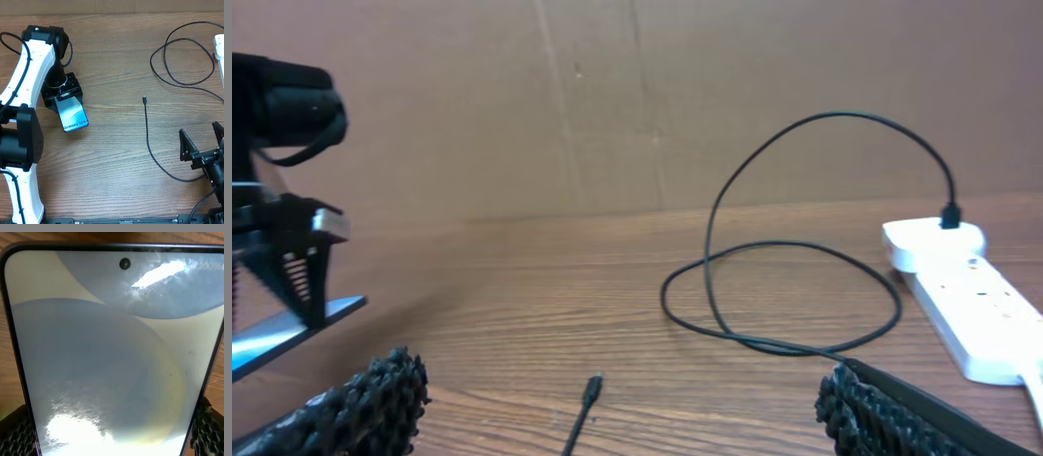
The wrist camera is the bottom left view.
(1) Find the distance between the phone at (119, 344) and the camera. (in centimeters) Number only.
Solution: 7.2
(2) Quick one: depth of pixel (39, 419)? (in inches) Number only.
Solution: 3.4
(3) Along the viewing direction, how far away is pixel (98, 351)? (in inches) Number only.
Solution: 2.9
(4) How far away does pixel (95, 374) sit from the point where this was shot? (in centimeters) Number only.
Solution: 7.7
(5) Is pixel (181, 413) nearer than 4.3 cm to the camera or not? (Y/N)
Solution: N
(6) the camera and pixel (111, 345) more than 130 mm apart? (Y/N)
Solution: N
